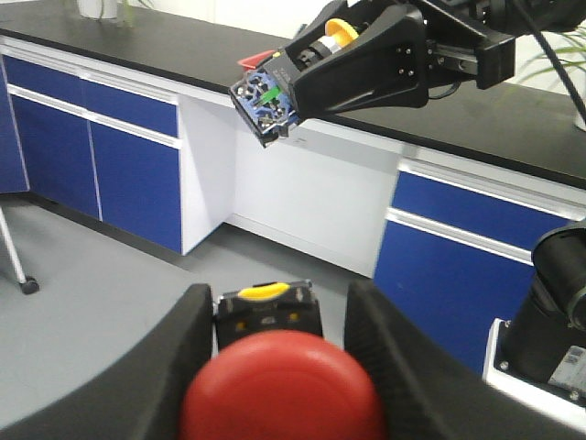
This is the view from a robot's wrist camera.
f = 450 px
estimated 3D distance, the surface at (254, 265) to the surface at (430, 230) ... 74.6 cm
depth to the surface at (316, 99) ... 28.5 cm
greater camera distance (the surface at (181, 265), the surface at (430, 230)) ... The surface at (181, 265)
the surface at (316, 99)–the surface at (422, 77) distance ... 6.5 cm
